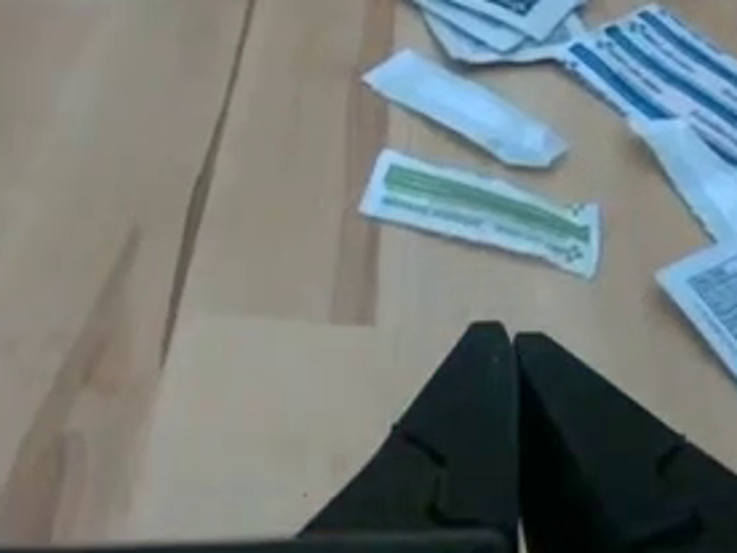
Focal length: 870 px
Prompt: Who's closer to the camera, the spot at <30, 308> or the spot at <327, 92>?
Response: spot at <30, 308>

Prompt: Report the point-to-point distance between the spot at <687, 353> and the spot at <182, 442>. Give it in inches. Leave out the unit.
Response: 4.5

Prompt: From the camera, how far is the spot at <439, 420>, in inches? Leave out the unit.
Response: 3.2

Prompt: Along the viewing direction, how far away is the spot at <364, 455>, in inches? Leave out the unit.
Response: 7.0

Prompt: The spot at <129, 511> closer than the spot at <687, 353>? (Y/N)
Response: Y.

Prompt: Is the spot at <182, 442> more than 14 in from where the picture was taken? (Y/N)
Response: N.

